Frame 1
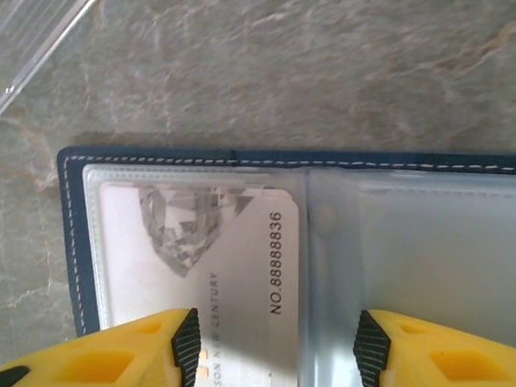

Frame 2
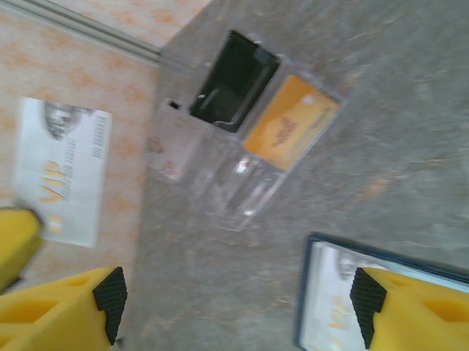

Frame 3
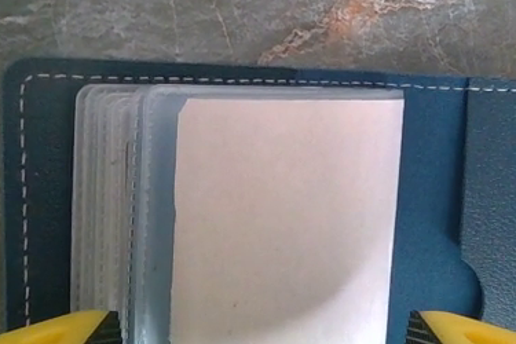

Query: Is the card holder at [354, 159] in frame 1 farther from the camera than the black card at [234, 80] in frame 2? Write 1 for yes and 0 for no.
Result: 0
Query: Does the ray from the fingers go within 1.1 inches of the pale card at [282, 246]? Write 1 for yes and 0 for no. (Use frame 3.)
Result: 1
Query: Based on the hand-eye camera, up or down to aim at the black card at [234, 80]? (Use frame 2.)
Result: up
